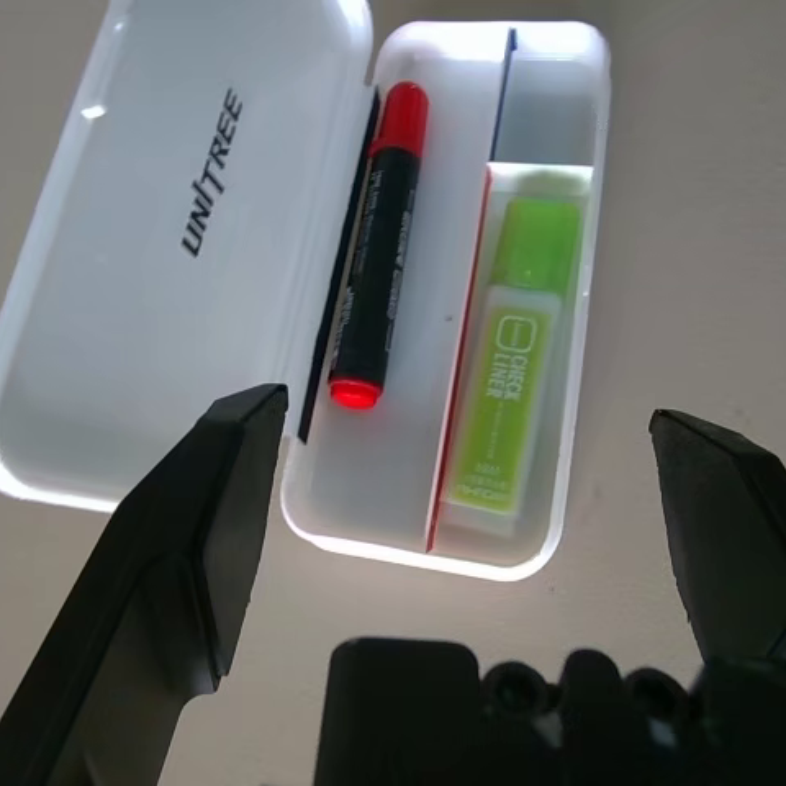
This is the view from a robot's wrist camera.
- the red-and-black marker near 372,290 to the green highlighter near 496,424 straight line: 6 centimeters
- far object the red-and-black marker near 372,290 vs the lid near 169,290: The red-and-black marker
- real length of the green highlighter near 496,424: 11 centimeters
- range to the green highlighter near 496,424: 20 centimeters
